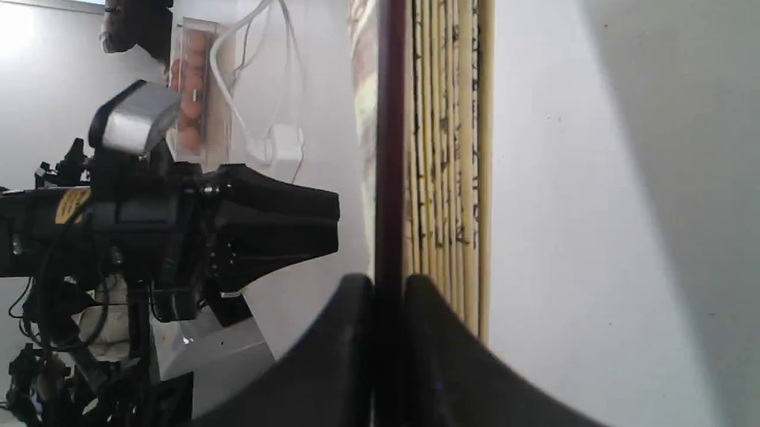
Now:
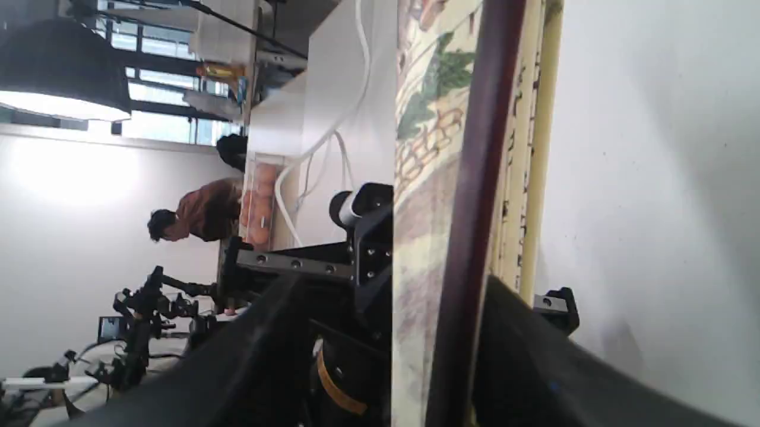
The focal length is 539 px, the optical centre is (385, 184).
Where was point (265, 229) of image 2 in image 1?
[198, 103]
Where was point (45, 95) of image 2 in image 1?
out of view
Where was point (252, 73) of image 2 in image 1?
out of view
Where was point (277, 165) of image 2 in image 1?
[209, 33]
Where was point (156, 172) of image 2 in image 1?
[69, 34]
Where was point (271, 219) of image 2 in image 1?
[204, 93]
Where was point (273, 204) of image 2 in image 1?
[206, 76]
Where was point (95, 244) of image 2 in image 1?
[5, 112]
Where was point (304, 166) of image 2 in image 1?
[241, 35]
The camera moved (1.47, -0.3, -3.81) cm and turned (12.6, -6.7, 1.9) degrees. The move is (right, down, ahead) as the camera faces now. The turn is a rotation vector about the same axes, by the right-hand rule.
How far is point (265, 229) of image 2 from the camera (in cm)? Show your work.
In image 1: (198, 103)
Lens distortion: small
Corrected for the turn = (198, 103) rotated by (-12.6, 6.7, -1.9) degrees = (267, 228)
Shift in x = 267 - 265 = 2 px, too small to triangulate
Depth ~ 139.4 cm
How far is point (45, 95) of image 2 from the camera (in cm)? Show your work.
In image 1: out of view, so can't triangulate
Depth ~ 298.7 cm
